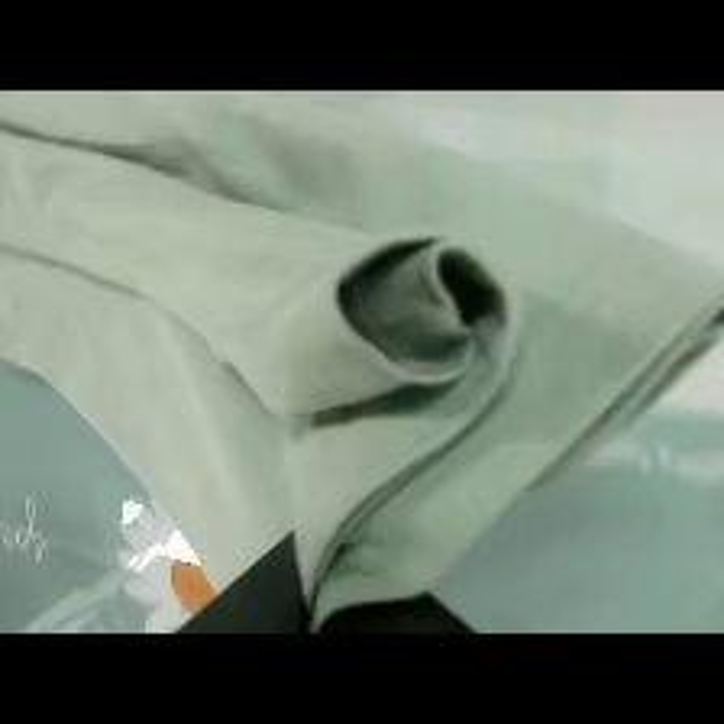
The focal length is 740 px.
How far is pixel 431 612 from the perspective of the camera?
139mm
